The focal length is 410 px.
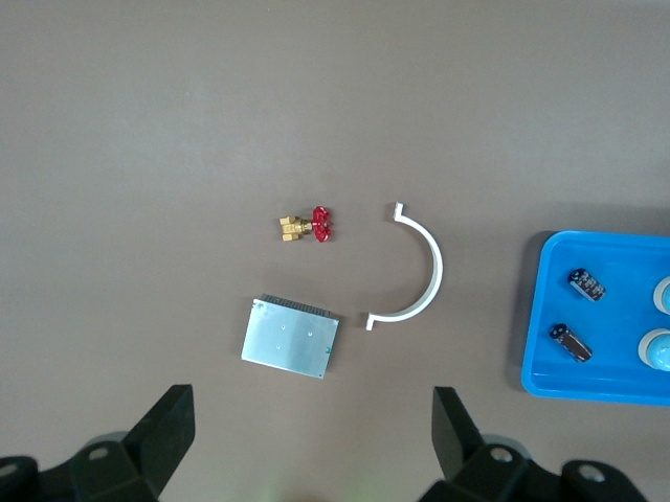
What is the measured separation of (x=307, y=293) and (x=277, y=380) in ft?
0.506

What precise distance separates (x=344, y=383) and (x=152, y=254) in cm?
36.7

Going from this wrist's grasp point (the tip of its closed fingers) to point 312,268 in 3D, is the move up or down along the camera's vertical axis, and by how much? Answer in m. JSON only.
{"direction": "up", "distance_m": 0.043}

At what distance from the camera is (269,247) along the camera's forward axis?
625 millimetres

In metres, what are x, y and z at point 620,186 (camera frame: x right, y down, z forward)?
(0.423, -0.103, 0.604)

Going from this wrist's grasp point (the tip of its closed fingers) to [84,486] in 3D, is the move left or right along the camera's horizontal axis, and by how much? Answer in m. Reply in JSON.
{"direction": "left", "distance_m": 0.049}

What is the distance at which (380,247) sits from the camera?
0.622 meters

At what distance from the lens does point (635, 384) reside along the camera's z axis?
646 mm

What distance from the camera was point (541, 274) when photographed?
1.947 ft

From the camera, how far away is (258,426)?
0.674m

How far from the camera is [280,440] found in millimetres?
678

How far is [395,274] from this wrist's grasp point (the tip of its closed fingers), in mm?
476

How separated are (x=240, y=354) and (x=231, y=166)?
296 mm

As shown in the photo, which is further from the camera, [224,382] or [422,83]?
[224,382]

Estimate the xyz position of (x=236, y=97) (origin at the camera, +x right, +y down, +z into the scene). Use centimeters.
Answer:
(-14.9, -23.0, 58.8)

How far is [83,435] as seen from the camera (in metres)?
0.680

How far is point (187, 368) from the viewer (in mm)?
659

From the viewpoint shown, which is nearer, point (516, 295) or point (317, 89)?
point (317, 89)

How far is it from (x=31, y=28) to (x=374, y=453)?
2.723 ft

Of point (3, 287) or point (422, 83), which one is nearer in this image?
point (422, 83)

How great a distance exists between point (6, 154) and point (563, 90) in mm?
828

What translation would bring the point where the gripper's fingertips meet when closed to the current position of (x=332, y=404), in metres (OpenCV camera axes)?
(0.000, 0.182, 0.502)

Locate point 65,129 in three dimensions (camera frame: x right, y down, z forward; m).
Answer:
(-0.406, -0.188, 0.598)

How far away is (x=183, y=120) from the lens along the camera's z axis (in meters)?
0.594

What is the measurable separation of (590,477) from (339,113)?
0.564 meters
